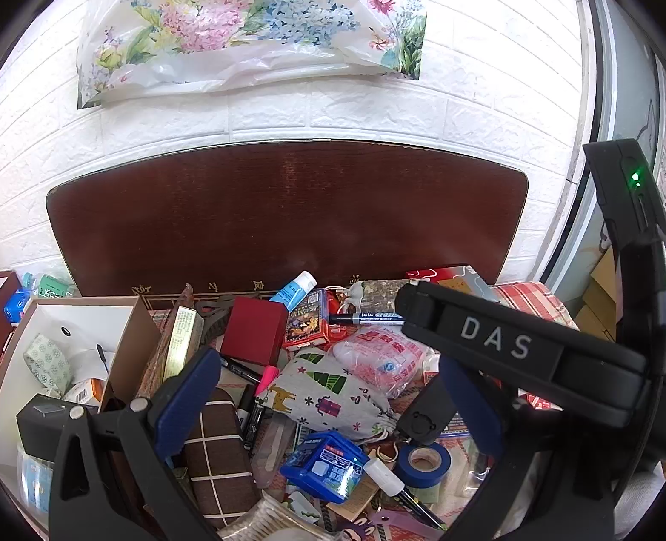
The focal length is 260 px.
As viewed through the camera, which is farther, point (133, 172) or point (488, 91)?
point (488, 91)

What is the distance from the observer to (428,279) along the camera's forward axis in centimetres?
37.4

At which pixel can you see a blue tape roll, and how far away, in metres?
(422, 460), 0.215 metres

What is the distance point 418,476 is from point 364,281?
27.2cm

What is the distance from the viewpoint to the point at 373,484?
0.185 meters

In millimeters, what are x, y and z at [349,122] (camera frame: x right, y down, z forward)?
(21, -193, 302)

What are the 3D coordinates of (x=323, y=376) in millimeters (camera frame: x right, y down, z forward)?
(-10, 110, 256)

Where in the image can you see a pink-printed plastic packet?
(380, 351)

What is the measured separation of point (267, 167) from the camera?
0.965 feet

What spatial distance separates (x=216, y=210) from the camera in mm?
313

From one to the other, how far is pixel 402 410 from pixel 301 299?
0.203 m

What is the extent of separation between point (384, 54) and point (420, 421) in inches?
15.25

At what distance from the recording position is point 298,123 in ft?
0.958

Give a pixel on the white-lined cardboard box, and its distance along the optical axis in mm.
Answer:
(131, 332), 199 mm

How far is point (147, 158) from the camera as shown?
0.253 meters

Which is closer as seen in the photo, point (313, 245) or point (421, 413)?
point (421, 413)

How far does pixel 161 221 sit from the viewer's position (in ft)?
0.996

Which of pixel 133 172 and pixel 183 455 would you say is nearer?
pixel 183 455

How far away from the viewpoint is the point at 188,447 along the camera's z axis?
0.177 m

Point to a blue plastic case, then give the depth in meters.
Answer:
(324, 466), 0.171 meters

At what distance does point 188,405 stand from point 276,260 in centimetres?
30.5
